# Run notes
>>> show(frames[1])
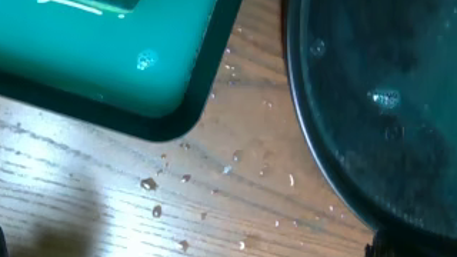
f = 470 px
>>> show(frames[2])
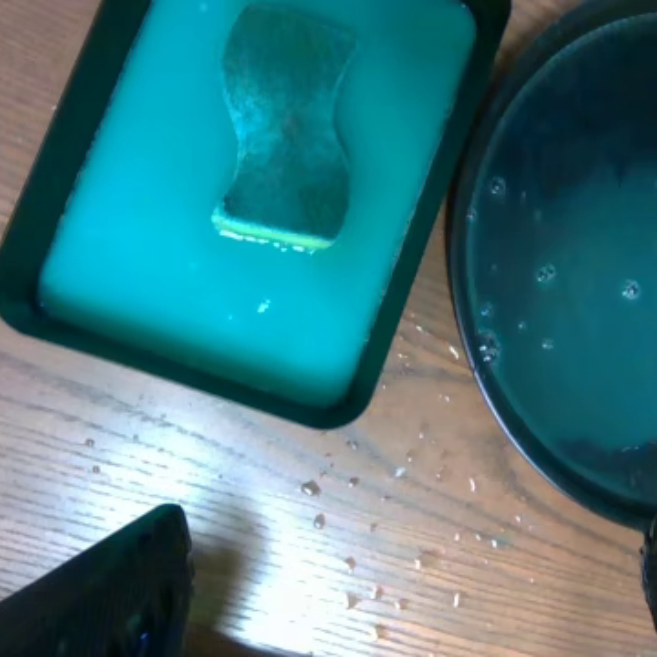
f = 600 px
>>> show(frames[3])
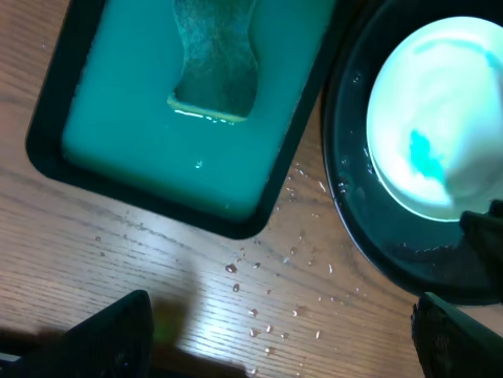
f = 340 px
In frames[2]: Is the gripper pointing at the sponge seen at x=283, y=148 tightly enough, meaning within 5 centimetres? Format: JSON {"value": false}
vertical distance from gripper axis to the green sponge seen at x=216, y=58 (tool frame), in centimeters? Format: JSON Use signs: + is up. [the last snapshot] {"up_cm": 4.7}
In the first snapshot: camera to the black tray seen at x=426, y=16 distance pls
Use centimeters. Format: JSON {"value_cm": 30.8}
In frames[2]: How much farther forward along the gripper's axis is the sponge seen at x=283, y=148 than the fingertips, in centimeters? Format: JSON {"value_cm": 25.1}
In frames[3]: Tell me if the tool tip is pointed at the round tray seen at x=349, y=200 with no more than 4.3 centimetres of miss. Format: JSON {"value": false}
